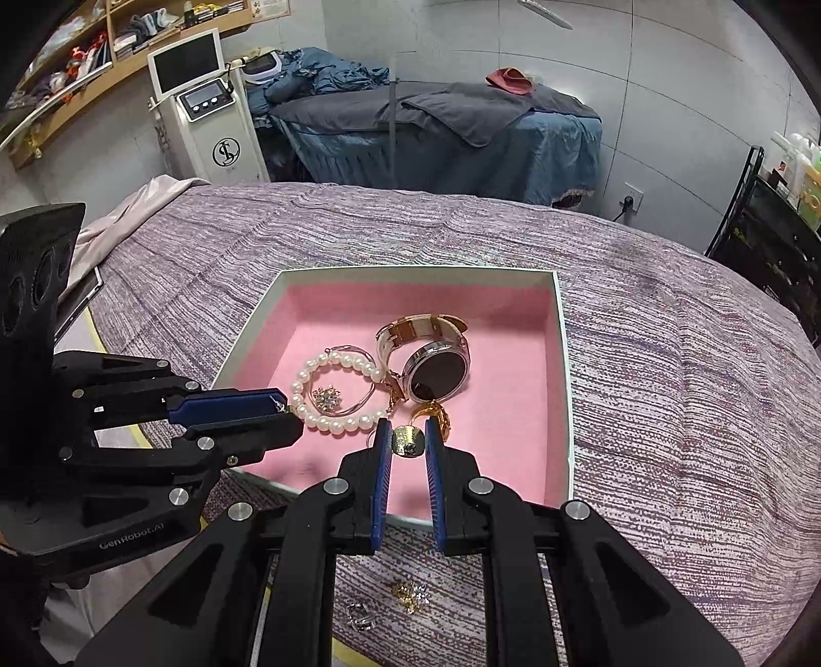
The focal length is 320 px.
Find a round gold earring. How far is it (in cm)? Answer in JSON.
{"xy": [408, 443], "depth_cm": 12.1}
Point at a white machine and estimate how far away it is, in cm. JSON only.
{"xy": [211, 118], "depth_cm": 86.2}
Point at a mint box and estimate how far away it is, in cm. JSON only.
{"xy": [411, 271], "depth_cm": 20.2}
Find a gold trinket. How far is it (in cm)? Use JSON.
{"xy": [411, 595], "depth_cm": 12.3}
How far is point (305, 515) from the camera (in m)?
0.067
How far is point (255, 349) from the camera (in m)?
0.205
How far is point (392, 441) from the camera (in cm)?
12.1
